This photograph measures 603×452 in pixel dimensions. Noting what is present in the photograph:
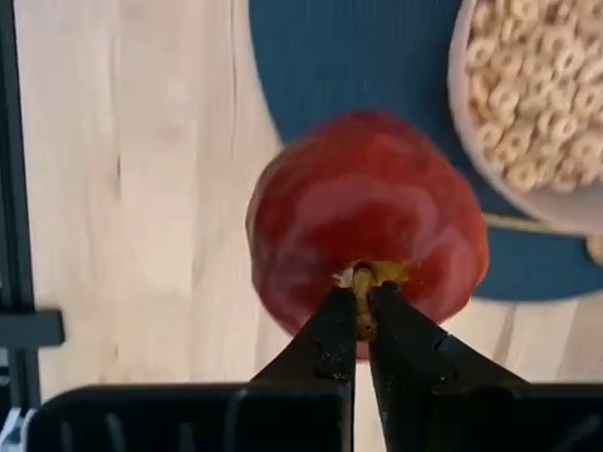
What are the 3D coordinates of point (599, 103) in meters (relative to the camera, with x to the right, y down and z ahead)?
(0.161, -0.066, 0.207)

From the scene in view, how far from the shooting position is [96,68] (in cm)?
24.5

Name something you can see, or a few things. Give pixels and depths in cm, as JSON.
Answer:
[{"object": "red apple", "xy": [367, 219], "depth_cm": 10.4}]

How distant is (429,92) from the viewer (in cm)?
24.7

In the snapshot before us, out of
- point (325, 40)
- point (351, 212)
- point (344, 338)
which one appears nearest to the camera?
point (344, 338)

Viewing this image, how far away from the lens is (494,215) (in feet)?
0.871

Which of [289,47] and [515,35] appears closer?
[515,35]

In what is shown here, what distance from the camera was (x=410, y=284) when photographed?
10.6 centimetres

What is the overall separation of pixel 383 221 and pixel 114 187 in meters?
0.213

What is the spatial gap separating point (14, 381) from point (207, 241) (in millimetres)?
176

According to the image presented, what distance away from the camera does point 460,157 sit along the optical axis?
0.840 feet

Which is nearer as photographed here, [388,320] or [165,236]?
[388,320]

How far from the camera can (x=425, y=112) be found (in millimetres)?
250

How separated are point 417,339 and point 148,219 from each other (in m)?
0.233

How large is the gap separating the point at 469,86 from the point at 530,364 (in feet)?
0.726

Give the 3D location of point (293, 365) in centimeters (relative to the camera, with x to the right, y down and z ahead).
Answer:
(-0.1, 2.2, 6.3)

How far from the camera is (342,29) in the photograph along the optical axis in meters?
0.238

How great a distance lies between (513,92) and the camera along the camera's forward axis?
0.207 metres
